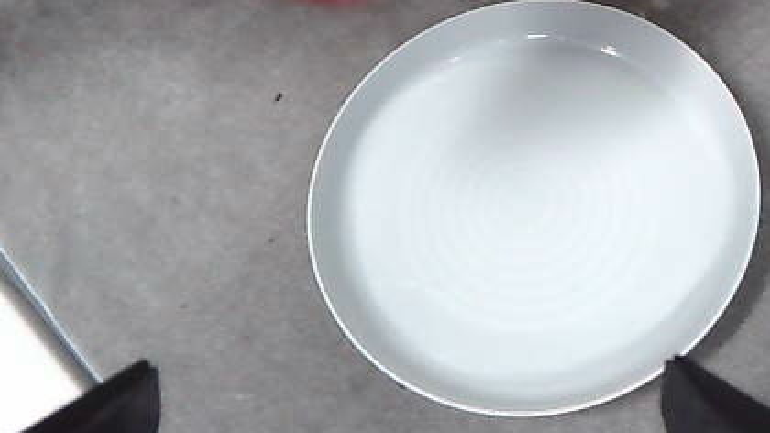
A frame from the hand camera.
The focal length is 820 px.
> Is the plate near (536, 208) too wide to grasp if the fingers open to 50 centimeters?
no
> Identify the direction, left or right, in which the plate near (536, 208) must move to be horizontally centred in the picture.
left
